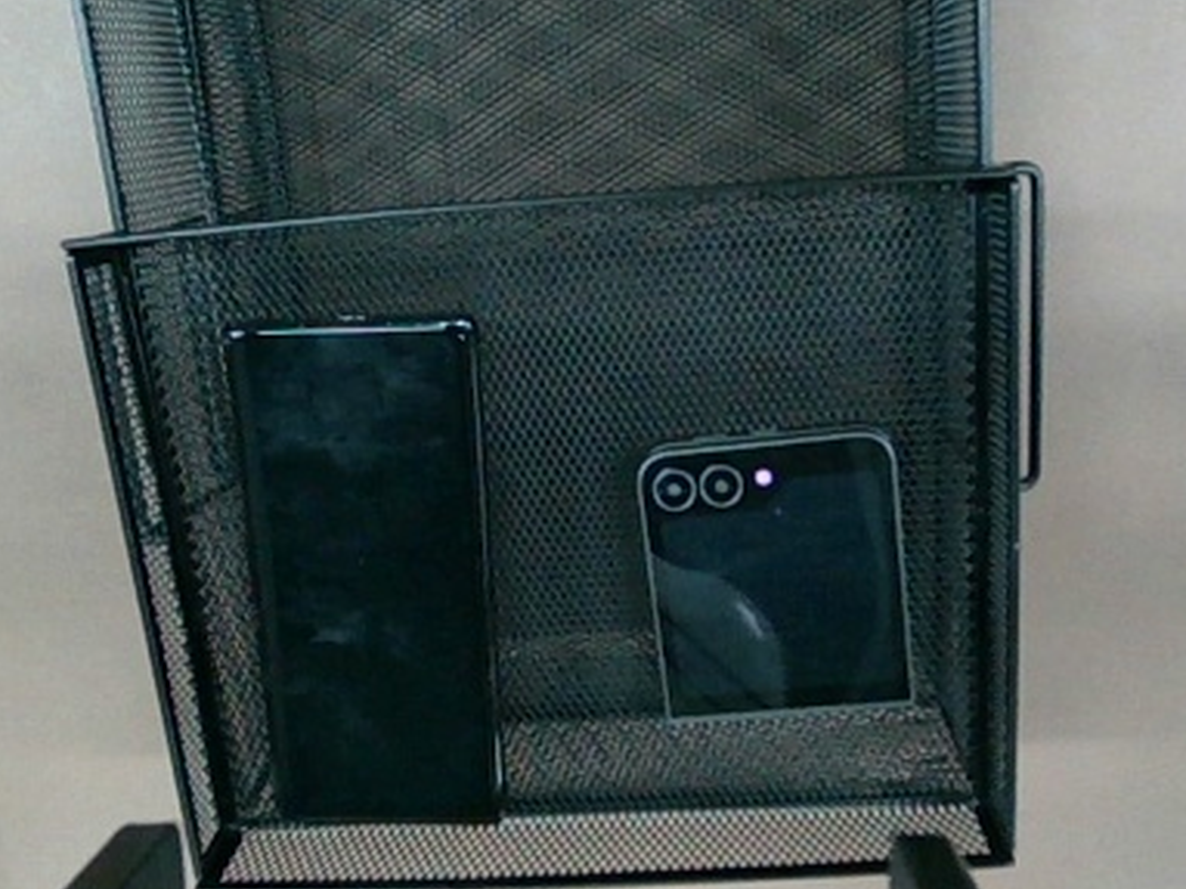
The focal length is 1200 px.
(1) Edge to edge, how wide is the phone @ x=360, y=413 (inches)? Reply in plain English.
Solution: The phone @ x=360, y=413 is approximately 2.7 inches in width.
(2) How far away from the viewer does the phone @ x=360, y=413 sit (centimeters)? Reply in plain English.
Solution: The z-distance from the camera to the phone @ x=360, y=413 is 34.2 centimeters.
